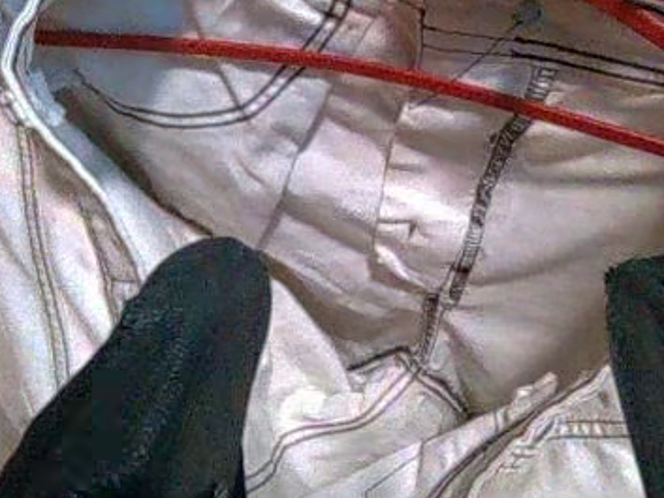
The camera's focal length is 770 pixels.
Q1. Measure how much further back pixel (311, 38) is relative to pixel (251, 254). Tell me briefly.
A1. About 21.6 centimeters.

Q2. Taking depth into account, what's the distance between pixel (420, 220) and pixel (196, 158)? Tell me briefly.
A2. I get 11.4 centimeters.

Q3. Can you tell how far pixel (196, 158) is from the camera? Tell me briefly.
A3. That's 35.4 centimeters.

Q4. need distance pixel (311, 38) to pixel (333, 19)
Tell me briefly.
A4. I get 1.3 centimeters.

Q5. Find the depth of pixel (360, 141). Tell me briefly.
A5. Around 36.3 centimeters.

